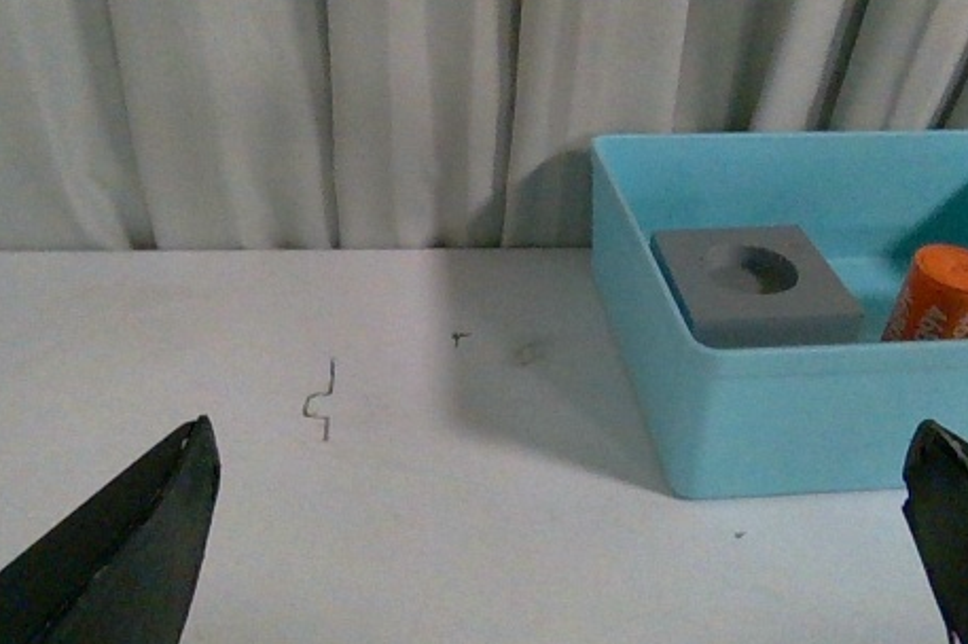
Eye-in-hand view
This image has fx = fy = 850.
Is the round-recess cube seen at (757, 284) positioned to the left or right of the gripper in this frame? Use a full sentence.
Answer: Relative to my fingers, the round-recess cube seen at (757, 284) is on my right.
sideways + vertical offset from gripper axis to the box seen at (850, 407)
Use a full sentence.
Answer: Aligning the claw with the box seen at (850, 407) in the end effector's frame takes 6.7 in to the right and 7.5 in down.
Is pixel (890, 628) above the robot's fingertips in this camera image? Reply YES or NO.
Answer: NO.
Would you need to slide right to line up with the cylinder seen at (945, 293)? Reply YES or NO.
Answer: YES.
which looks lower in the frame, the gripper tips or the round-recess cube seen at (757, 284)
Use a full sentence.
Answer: The gripper tips are lower in the frame.
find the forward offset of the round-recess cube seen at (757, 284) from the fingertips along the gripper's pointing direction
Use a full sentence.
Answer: The approach-axis offset between the TCP and the round-recess cube seen at (757, 284) is 12.5 in.
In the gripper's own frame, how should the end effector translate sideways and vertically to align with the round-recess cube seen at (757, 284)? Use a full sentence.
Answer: The sideways and vertical offset from the gripper's axis to the round-recess cube seen at (757, 284) is 6.0 in to the right and 7.1 in down.
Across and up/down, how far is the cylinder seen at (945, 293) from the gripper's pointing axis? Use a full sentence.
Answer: Aligning the claw with the cylinder seen at (945, 293) in the tool frame takes 9.6 in to the right and 6.7 in down.
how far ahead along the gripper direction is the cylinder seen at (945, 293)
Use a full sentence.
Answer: The approach-axis offset between the TCP and the cylinder seen at (945, 293) is 11.5 in.
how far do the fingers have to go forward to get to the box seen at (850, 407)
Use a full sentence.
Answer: In the gripper's forward direction, the gap from the tips to the box seen at (850, 407) measures 8.9 in.
